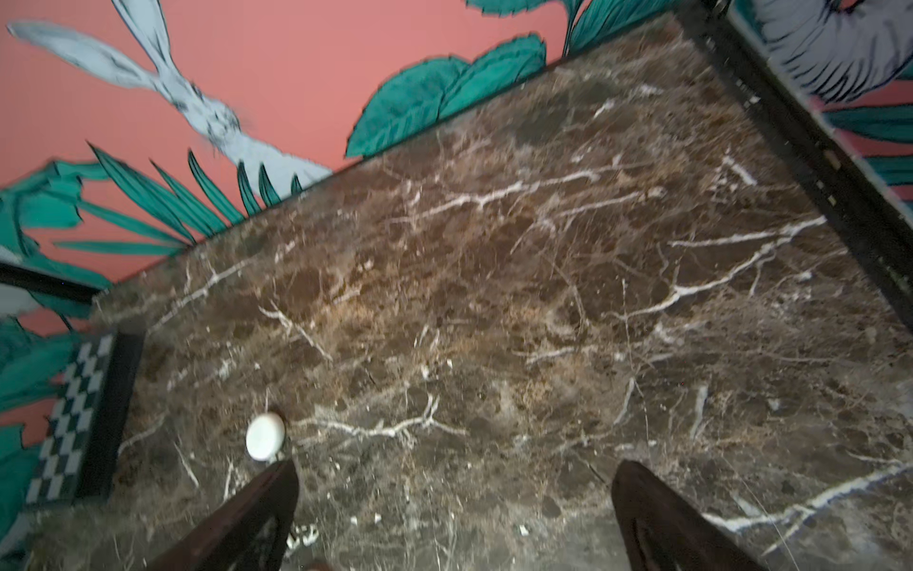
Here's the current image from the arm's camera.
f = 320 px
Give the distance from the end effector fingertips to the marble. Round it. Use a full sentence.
The separation between the fingertips and the marble measures 27 centimetres.
